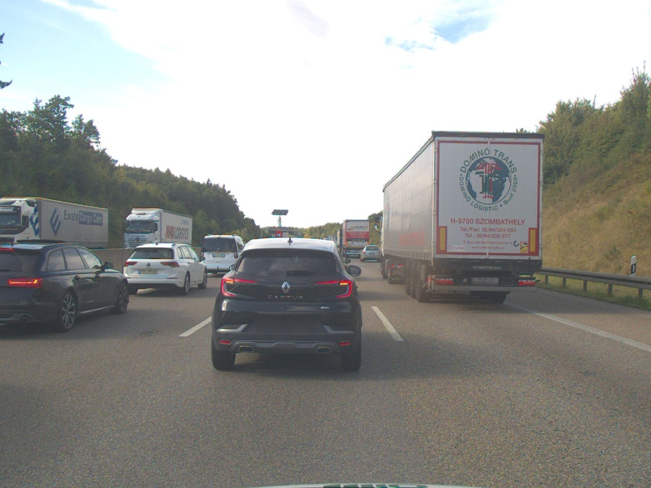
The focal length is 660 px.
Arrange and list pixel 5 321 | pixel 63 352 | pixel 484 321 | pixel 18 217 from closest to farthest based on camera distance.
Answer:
pixel 63 352 → pixel 5 321 → pixel 484 321 → pixel 18 217

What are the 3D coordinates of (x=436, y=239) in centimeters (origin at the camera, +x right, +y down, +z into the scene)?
(253, -9, 1484)

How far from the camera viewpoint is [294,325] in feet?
24.1

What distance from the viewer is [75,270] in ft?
34.7

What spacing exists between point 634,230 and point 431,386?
2755 centimetres

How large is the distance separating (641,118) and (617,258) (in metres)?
26.2

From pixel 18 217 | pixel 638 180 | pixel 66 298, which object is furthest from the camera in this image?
pixel 18 217

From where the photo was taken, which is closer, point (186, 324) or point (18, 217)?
point (186, 324)

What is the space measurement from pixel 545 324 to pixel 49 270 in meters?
9.10

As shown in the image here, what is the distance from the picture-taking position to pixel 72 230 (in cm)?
4920

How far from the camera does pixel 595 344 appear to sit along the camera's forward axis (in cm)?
1029

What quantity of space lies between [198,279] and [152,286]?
2.41 metres

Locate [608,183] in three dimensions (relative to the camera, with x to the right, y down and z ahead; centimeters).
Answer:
(1892, -384, 4339)

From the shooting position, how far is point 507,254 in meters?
14.9

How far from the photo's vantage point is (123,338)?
34.4 feet

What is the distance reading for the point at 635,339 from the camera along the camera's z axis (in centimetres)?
1089

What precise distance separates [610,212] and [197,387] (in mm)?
35165

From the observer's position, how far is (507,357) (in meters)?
9.01

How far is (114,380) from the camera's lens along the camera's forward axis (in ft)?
23.9

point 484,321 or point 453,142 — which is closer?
point 484,321

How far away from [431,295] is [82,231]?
40.0 metres

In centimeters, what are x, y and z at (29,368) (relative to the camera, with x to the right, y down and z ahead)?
(-355, 143, 798)
